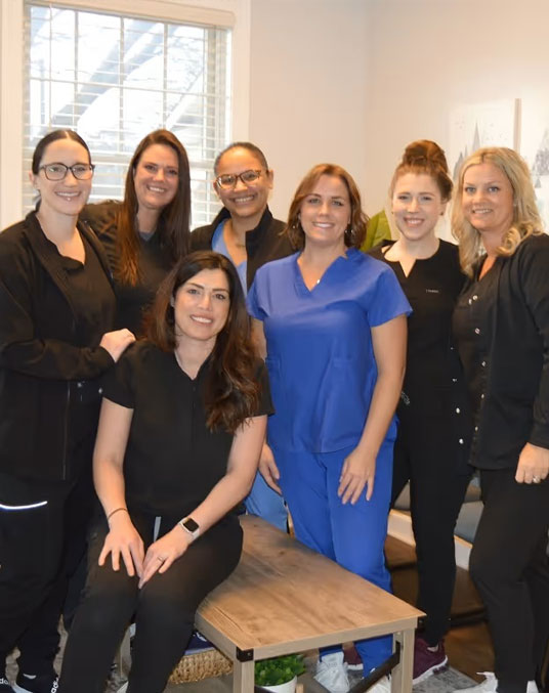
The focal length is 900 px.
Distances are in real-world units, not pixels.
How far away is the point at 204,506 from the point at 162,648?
1.20 feet

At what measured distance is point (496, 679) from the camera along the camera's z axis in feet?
7.51

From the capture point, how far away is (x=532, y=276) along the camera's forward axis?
2.12m

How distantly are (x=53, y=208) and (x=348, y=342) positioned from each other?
0.83 m

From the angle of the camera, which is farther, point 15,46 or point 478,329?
point 15,46

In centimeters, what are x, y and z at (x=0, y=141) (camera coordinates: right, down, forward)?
(-125, -93, 410)

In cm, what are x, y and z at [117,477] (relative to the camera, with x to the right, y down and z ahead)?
(-38, 32, 220)

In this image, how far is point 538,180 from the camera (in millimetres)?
3598

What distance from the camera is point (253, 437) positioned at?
2260 millimetres

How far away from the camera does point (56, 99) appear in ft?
14.0

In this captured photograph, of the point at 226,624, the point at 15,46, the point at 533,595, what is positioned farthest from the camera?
the point at 15,46

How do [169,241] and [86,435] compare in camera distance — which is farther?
[169,241]

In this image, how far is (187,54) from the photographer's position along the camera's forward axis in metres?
4.51

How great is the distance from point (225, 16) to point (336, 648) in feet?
10.3

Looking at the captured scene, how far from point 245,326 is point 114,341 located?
1.10 feet

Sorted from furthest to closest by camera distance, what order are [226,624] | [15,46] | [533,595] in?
1. [15,46]
2. [533,595]
3. [226,624]

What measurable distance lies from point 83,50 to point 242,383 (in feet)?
8.81

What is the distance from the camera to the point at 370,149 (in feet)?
15.6

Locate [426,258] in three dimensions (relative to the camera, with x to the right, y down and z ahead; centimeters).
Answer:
(44, -25, 258)

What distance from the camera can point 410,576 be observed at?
357 centimetres

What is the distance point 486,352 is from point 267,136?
8.65 feet

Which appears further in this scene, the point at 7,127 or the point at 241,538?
the point at 7,127

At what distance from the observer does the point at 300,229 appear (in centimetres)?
257
